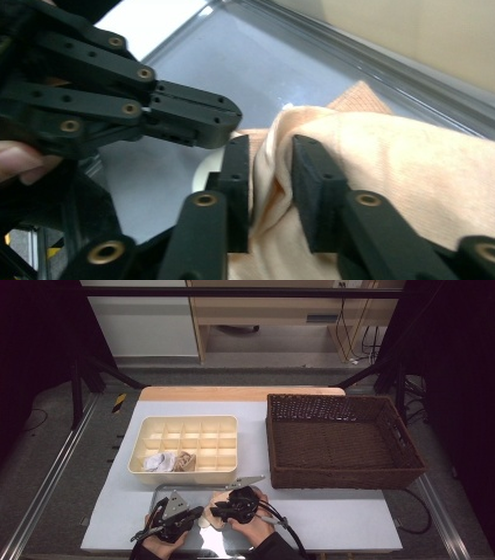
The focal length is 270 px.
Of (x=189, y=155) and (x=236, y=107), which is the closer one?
(x=236, y=107)

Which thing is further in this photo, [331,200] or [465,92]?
[465,92]

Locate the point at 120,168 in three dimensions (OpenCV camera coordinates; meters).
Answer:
(-0.086, 0.019, 0.182)

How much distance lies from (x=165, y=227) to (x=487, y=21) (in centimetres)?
15.7

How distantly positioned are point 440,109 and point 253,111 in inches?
3.57

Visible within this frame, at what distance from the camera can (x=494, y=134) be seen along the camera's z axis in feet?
0.333

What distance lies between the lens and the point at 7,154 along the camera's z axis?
10.0 centimetres

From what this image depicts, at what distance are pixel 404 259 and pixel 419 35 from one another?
0.104 meters

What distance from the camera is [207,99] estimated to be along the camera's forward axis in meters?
0.123

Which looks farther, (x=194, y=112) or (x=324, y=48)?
(x=324, y=48)

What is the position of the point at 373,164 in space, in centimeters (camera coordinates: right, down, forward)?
(3.8, 0.7, 8.1)

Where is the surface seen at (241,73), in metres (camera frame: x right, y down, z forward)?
(-0.004, -0.044, 0.178)

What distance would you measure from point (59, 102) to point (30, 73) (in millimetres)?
31

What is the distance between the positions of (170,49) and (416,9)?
7.23 inches

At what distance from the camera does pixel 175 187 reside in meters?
0.154

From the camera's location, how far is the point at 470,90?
0.111m

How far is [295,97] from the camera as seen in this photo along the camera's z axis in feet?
0.493

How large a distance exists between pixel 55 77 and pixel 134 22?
0.191 meters

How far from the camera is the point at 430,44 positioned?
0.111m

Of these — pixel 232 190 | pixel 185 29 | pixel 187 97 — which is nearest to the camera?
pixel 232 190

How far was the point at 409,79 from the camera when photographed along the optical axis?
12.5 cm

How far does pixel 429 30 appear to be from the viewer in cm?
10.7

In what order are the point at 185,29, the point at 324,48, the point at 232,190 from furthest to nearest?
the point at 185,29 > the point at 324,48 > the point at 232,190
